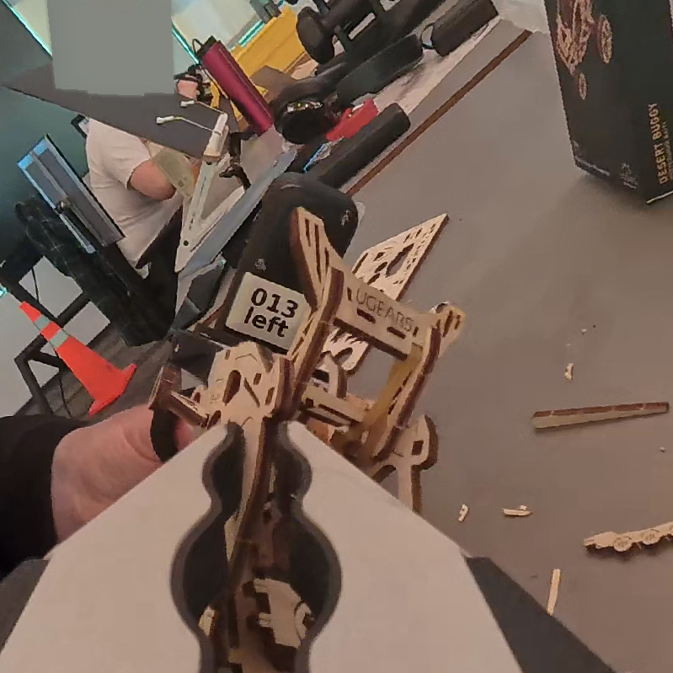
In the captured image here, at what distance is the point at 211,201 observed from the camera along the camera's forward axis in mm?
1439

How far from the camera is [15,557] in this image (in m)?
0.339

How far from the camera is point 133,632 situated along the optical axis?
0.241 ft

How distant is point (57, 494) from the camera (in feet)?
1.093

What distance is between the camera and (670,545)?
0.721 feet

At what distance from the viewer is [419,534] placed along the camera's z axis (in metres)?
0.097

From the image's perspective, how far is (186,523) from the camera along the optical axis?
9.5cm

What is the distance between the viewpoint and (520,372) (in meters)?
0.344

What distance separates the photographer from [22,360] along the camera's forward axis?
399.3cm

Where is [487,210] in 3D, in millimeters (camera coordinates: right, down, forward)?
(100, -75, 522)
